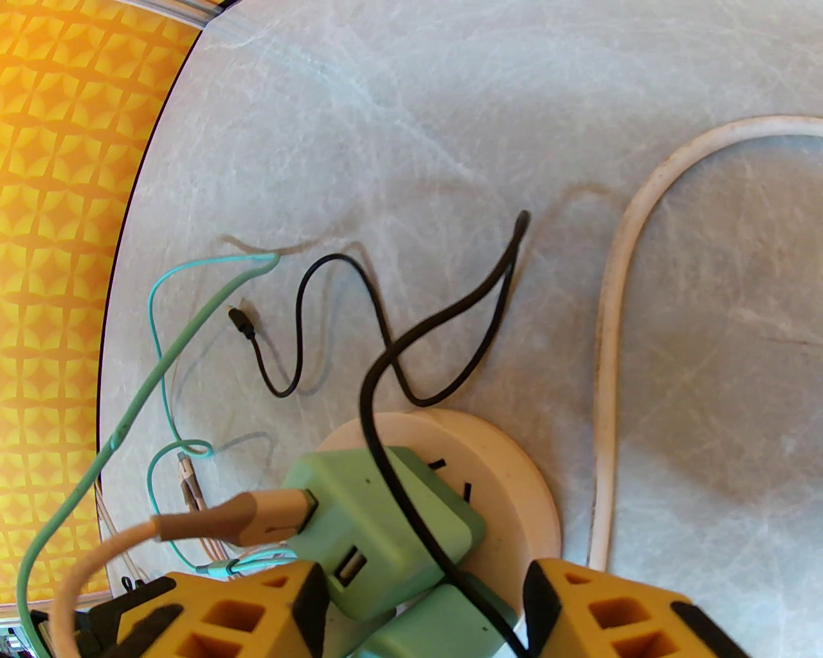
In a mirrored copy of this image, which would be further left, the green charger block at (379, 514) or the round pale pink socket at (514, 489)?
The round pale pink socket
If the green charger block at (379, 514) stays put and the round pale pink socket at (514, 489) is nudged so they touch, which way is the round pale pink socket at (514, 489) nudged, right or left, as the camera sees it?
Left
